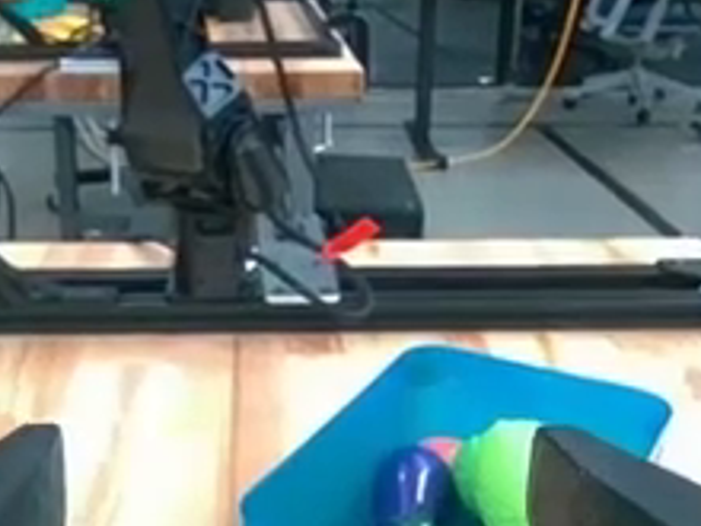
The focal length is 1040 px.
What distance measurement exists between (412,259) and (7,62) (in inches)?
43.02

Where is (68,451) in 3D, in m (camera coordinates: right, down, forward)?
(-0.150, 0.100, 0.536)

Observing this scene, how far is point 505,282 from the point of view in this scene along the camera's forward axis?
2.474 ft

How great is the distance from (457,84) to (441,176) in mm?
781

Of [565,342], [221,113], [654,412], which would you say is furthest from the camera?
[565,342]

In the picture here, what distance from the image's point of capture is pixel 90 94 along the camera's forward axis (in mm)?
1605

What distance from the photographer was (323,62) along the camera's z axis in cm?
167.3

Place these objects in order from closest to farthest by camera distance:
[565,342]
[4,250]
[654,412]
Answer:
[654,412] < [565,342] < [4,250]

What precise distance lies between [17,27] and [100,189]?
134.4 centimetres

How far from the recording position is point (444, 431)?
0.518 meters

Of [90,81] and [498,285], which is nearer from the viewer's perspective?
[498,285]

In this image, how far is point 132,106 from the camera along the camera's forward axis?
0.616m

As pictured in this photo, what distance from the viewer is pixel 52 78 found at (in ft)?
5.244

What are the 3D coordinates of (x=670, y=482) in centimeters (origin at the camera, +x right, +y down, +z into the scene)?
(2.7, 1.9, 9.3)

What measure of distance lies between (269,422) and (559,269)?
291 millimetres

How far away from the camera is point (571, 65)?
4.638m

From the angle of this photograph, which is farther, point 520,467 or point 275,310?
point 275,310

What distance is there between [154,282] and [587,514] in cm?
64.3

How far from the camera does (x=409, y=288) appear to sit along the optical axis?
73.9cm

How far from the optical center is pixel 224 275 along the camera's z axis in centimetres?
68.3

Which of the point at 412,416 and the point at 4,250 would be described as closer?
the point at 412,416

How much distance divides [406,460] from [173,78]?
0.883ft

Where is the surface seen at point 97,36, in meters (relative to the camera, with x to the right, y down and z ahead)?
(-0.437, -0.389, 1.757)
